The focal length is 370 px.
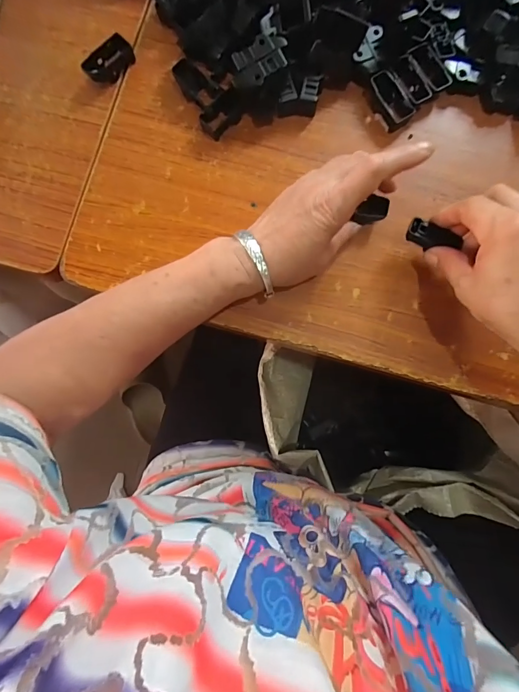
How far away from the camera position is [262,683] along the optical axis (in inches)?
7.16

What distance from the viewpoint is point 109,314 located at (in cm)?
27.6

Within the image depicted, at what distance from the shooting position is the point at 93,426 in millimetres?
842

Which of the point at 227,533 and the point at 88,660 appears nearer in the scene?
the point at 88,660

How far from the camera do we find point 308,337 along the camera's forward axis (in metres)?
0.345

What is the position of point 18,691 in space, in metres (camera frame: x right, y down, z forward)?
(-0.081, 0.117, 0.126)

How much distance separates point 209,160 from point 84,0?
0.221 meters

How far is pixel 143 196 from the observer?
36.0cm

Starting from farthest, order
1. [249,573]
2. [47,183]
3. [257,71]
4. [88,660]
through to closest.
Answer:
[47,183] > [257,71] > [249,573] > [88,660]

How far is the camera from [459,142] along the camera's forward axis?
0.366m

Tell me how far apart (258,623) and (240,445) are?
23.1 cm

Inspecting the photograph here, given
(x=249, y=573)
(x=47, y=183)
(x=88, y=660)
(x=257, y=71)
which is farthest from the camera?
(x=47, y=183)

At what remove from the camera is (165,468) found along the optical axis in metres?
0.423

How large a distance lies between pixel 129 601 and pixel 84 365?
153mm

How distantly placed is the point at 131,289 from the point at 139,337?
1.57 inches

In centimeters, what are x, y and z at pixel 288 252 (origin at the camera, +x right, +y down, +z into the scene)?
(2.3, -7.4, 29.4)

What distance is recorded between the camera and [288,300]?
1.154 feet

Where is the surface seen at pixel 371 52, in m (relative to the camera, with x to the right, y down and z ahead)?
(0.105, -0.276, 0.350)

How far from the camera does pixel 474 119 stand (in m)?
0.368

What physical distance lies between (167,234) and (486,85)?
1.094ft

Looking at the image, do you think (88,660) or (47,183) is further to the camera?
(47,183)

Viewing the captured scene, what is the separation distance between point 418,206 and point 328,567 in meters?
0.322

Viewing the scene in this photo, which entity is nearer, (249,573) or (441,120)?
(249,573)
